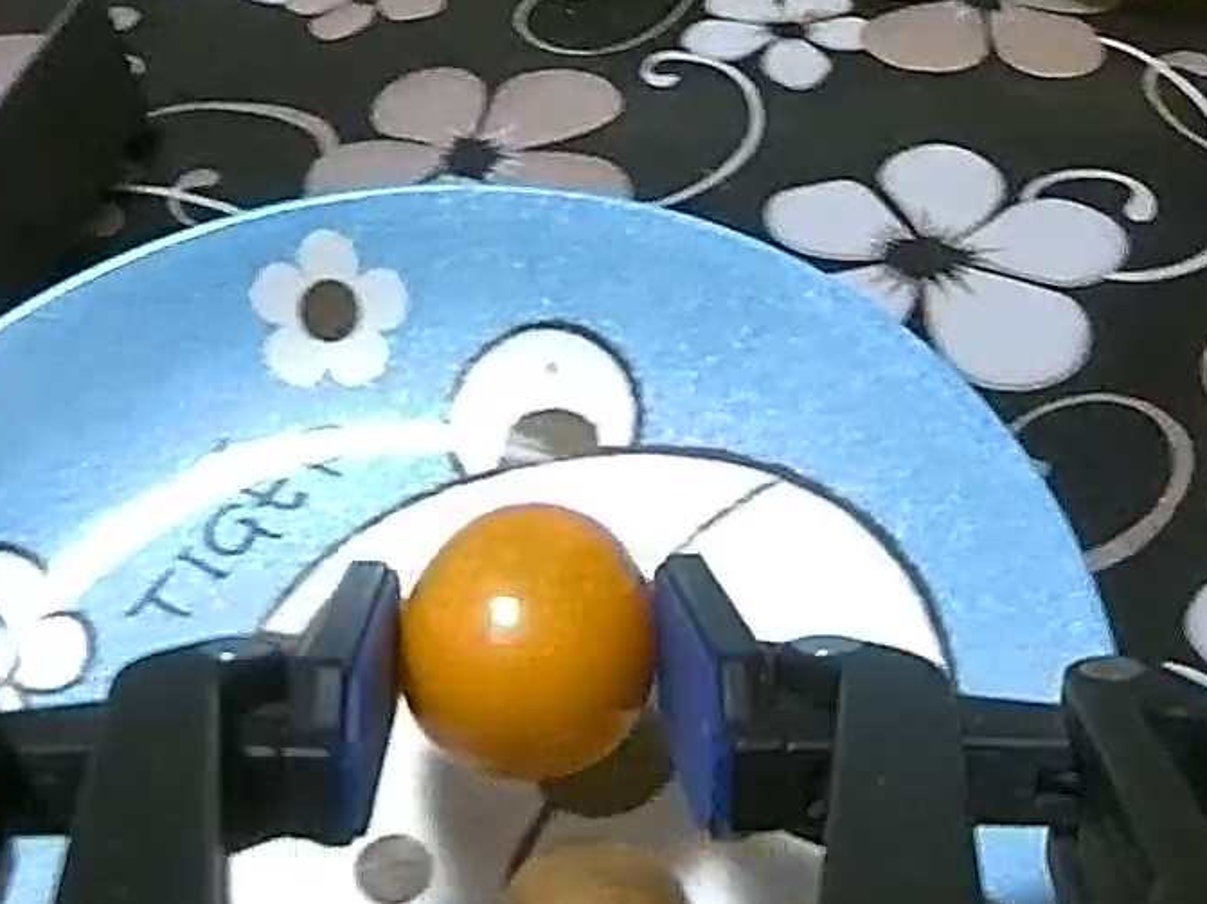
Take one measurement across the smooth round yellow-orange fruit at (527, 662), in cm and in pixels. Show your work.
Real size ≈ 2.9 cm
Endpoints: (527, 505), (527, 779)
Size in pixels = 779 - 505 = 274 px
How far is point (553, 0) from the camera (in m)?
0.339
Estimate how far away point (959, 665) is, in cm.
16.7
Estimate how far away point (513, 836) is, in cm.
17.4
